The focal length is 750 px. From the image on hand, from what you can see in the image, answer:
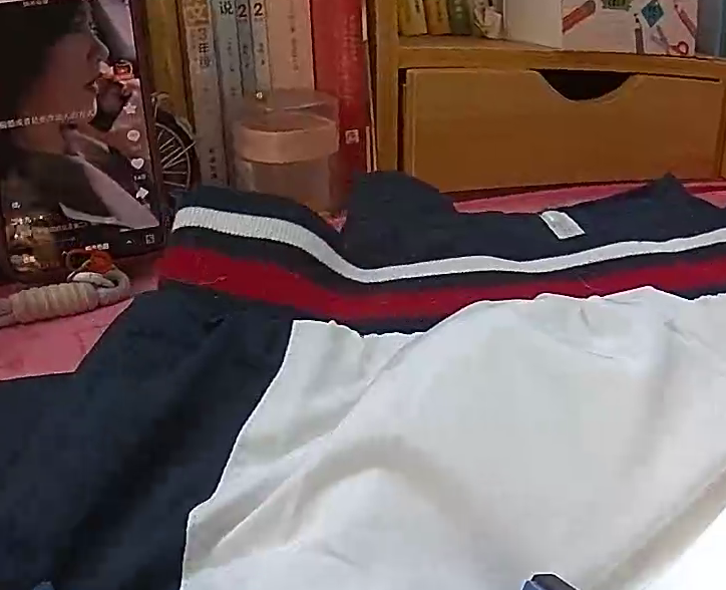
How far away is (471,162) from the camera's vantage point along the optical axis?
41.0 centimetres

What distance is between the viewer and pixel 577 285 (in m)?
0.258

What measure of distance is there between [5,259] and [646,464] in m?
0.263

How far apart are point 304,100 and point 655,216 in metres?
0.184

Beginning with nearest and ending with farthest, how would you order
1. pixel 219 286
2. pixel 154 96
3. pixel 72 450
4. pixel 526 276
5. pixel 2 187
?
pixel 72 450, pixel 219 286, pixel 526 276, pixel 2 187, pixel 154 96

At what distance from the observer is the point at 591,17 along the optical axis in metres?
0.399

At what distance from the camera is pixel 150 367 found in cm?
18.3

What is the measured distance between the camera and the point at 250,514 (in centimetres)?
14.6

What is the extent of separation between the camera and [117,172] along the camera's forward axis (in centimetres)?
32.3

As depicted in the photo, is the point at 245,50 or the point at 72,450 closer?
the point at 72,450

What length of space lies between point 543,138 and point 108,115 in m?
0.238

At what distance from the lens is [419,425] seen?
0.158m

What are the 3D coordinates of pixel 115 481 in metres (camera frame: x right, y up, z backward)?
(-0.053, -0.039, -0.150)

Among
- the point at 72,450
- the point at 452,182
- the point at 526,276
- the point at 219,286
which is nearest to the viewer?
the point at 72,450

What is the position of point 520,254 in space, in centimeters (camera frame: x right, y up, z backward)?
(6.0, 1.6, -28.0)

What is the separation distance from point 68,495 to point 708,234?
0.902ft

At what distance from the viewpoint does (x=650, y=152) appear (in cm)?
44.9

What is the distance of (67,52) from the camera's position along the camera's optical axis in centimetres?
31.3

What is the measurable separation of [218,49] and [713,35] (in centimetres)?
34.3

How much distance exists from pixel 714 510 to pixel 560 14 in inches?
12.19

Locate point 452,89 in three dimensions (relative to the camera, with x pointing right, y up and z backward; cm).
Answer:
(4.9, 11.1, -39.0)

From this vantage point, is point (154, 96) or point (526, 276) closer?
point (526, 276)

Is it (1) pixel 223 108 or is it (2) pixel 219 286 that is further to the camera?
(1) pixel 223 108
